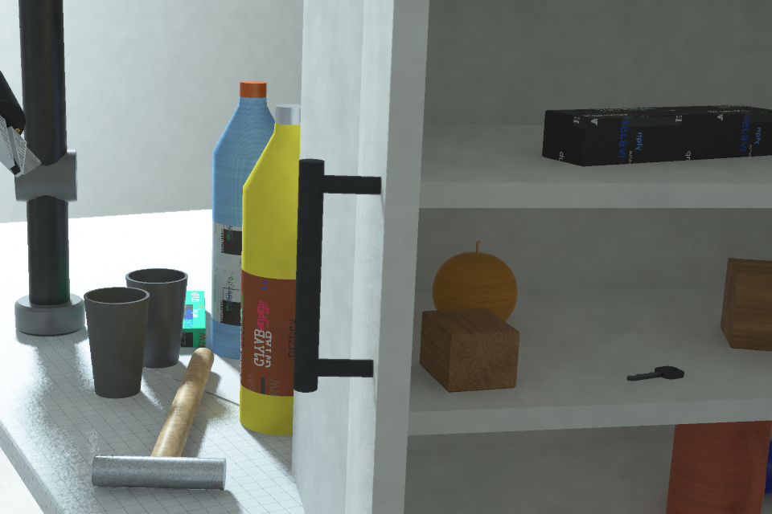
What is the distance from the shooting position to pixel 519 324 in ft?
3.14

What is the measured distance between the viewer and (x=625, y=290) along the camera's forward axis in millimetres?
1078

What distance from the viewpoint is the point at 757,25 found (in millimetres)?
1048

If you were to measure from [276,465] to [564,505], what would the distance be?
264 mm

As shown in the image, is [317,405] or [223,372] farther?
[223,372]

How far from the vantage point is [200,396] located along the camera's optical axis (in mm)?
1186

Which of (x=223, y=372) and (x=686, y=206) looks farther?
(x=223, y=372)

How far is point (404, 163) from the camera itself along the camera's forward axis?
479 mm

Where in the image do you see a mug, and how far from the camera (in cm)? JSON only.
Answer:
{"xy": [719, 467], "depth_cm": 91.8}

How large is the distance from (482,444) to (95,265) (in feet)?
2.78

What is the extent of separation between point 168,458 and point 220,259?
1.201 ft

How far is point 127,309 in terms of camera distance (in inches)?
46.76

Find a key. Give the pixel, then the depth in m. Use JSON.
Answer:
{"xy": [659, 373], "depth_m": 0.842}

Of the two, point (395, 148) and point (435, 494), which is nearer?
point (395, 148)

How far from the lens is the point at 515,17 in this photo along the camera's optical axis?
100.0 centimetres

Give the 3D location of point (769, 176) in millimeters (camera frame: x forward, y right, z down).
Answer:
(802, 260, -55)

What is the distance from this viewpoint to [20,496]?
2820mm

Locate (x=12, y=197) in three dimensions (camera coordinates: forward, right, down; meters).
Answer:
(4.167, -1.317, -0.208)

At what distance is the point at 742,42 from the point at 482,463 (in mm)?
440
